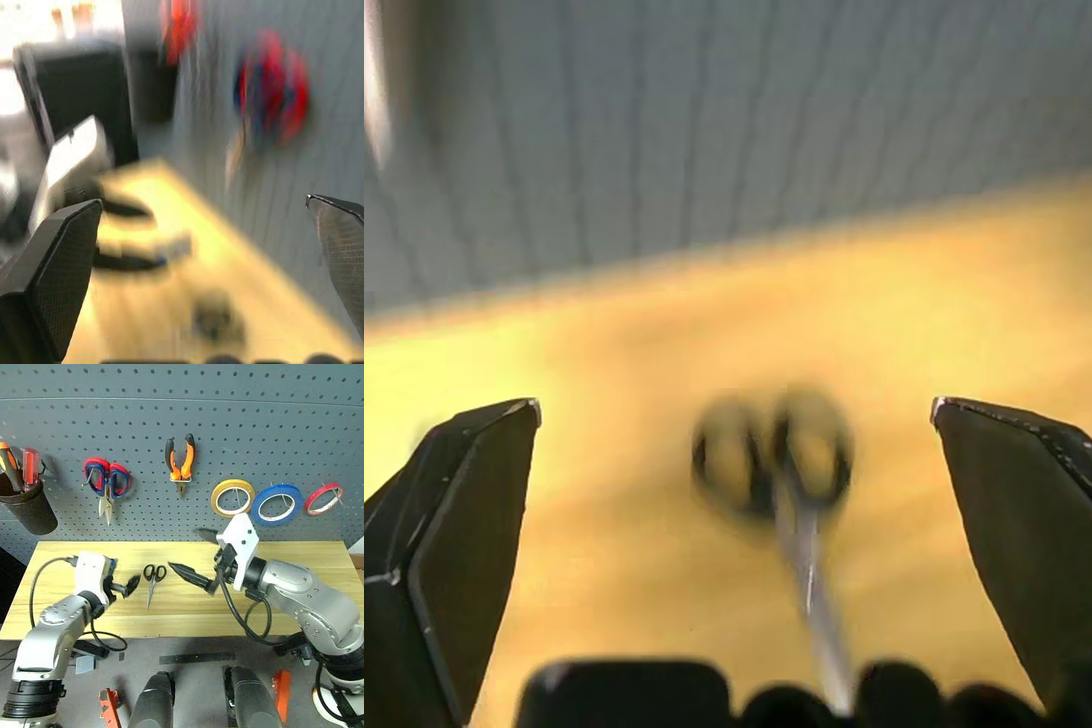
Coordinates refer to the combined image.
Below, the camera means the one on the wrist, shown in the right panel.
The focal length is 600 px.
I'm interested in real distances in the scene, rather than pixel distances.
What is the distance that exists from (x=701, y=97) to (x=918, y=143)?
115mm

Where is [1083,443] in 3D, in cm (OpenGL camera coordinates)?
(4.6, -1.0, -8.0)

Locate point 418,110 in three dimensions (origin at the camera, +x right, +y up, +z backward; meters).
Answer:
(-0.105, 0.086, -0.195)

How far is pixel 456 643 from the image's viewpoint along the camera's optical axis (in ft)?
0.22

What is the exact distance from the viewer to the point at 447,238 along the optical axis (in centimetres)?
24.3

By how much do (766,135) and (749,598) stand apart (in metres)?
0.19

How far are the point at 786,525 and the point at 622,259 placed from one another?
0.14 meters

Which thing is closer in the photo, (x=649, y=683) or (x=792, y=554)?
(x=649, y=683)

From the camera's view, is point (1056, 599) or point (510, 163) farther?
point (510, 163)

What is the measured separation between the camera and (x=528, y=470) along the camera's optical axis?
0.321 ft

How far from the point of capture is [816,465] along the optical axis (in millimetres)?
252

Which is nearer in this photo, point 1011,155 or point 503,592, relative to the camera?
point 503,592

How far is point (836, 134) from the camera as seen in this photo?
26.5 cm

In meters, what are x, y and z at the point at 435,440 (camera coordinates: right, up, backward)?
(-0.039, -0.010, -0.077)

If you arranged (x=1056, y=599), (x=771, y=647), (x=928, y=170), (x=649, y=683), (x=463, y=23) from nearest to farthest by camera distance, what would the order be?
(x=649, y=683)
(x=1056, y=599)
(x=463, y=23)
(x=771, y=647)
(x=928, y=170)

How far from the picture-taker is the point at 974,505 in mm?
97

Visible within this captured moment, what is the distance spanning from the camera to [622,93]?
0.706 ft

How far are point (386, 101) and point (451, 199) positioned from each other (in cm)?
5.5

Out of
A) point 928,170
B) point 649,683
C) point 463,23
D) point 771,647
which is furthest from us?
point 928,170

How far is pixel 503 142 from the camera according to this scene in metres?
0.21

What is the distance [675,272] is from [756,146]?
0.08m

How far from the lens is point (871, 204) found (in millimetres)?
312
